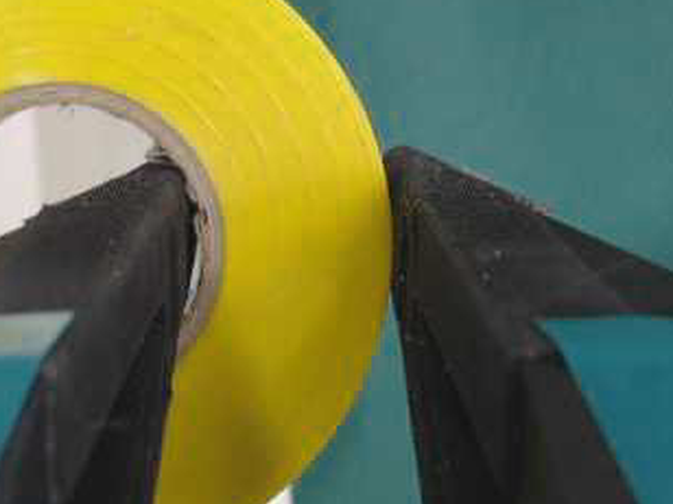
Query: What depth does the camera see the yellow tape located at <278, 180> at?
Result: The depth is 5.7 in.
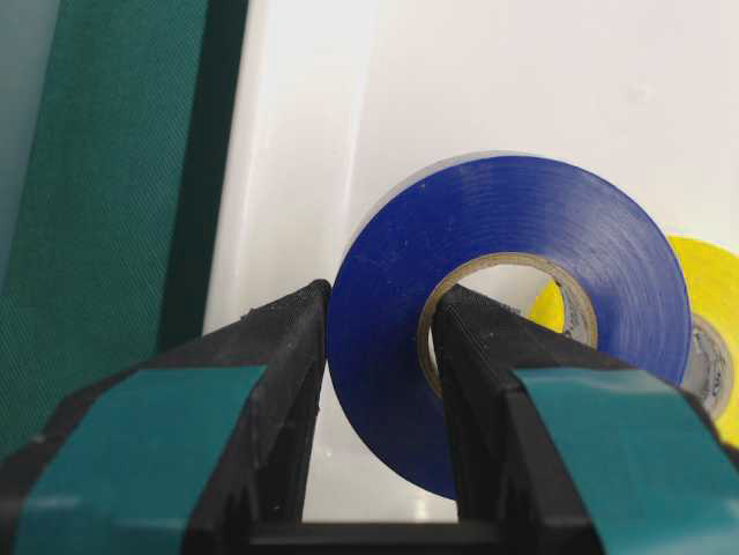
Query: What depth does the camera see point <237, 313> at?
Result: The depth is 8.2 in.
